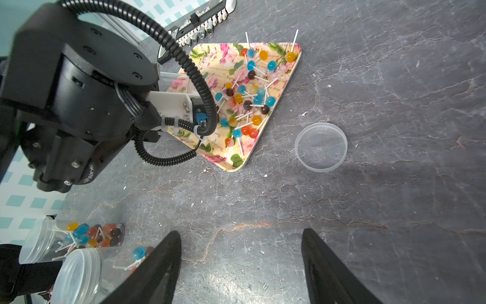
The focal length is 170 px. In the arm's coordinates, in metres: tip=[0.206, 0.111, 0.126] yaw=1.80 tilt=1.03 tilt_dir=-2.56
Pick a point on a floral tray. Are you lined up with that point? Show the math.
Floral tray: pixel (237, 161)
Going straight down, the gripper lands at: (294, 243)
Gap right in the picture ~ -0.071 m
Gap up in the picture ~ 0.103 m
Picture right, in the arm's axes = (cos(yaw), sin(yaw)) = (cos(1.80), sin(1.80)) = (-0.227, 0.974)
Picture up, in the arm's axes = (-sin(yaw), cos(yaw)) = (-0.974, -0.227)
Move = gap right * picture right + gap up * picture up = -0.071 * (-0.227, 0.974) + 0.103 * (-0.974, -0.227) = (-0.084, -0.093) m
Target = tip + move = (0.206, 0.111) + (-0.084, -0.093) = (0.122, 0.018) m
Distance to move = sqrt((-0.084)**2 + (-0.093)**2) = 0.125 m
Lined up (within 0.02 m)? 0.125 >= 0.02, so no
